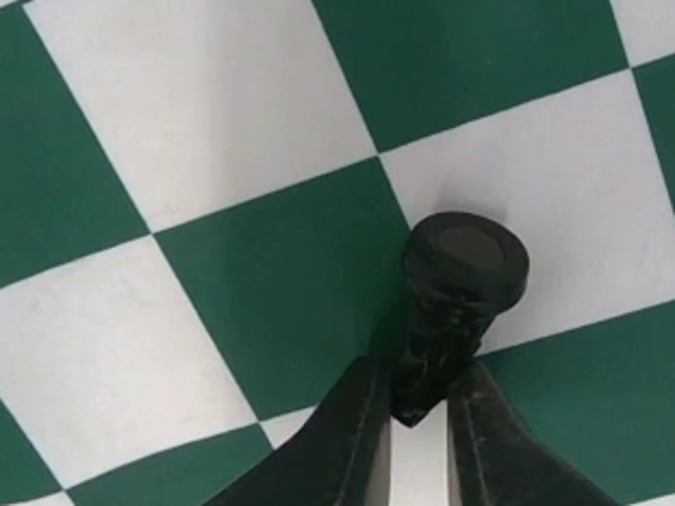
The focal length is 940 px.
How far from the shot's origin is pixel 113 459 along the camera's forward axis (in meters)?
0.17

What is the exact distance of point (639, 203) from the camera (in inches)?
5.23

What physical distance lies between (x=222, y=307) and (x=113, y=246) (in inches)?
0.74

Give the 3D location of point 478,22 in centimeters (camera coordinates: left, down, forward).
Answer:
(-1.9, -3.1, 12.5)

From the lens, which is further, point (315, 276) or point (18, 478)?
point (18, 478)

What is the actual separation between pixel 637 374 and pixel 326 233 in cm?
5.4

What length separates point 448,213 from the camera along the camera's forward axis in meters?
0.14

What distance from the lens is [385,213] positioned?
0.14 metres

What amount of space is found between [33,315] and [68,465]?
0.098ft

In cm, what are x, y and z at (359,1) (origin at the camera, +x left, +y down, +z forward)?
(-0.3, -3.4, 12.6)

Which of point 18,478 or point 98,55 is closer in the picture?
point 98,55

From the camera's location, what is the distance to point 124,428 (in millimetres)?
162

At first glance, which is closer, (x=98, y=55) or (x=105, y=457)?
(x=98, y=55)

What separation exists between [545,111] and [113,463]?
0.312 ft

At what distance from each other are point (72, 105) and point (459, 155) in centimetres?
5.5

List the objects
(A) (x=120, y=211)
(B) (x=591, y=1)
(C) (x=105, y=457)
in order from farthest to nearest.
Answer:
(C) (x=105, y=457) > (A) (x=120, y=211) > (B) (x=591, y=1)

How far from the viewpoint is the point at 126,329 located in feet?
0.50

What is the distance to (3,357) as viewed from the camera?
15.9 cm

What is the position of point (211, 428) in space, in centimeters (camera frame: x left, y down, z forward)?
(2.1, 3.0, 16.0)

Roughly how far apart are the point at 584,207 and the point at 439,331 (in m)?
0.03

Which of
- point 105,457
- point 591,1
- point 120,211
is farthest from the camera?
point 105,457

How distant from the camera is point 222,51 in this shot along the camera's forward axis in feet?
0.43

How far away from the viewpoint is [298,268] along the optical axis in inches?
5.70
